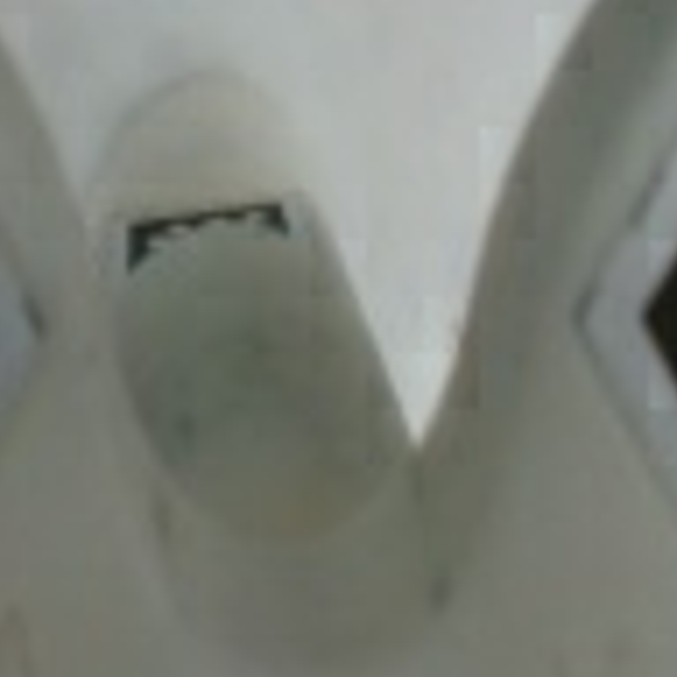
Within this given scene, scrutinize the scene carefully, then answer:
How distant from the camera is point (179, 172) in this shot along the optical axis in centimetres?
16.6

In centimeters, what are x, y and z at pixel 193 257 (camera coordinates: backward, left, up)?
(-12.1, 1.6, 0.5)

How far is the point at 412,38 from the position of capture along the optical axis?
17.9cm

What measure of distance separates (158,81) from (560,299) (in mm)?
120

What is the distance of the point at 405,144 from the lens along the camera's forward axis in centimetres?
18.1

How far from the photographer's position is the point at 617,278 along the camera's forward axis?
0.062 meters

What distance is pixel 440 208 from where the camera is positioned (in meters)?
0.184

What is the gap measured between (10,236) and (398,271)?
0.131m

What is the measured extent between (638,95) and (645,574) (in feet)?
0.050

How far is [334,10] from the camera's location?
175 millimetres

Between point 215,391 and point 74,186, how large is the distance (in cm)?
8.5

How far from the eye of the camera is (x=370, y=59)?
0.583 ft

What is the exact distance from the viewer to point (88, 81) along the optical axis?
171mm

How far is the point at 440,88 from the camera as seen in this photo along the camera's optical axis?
181 mm

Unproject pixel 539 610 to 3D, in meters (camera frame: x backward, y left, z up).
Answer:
(-0.066, -0.011, -0.009)

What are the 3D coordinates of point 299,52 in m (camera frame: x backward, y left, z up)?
(-0.176, 0.006, 0.025)
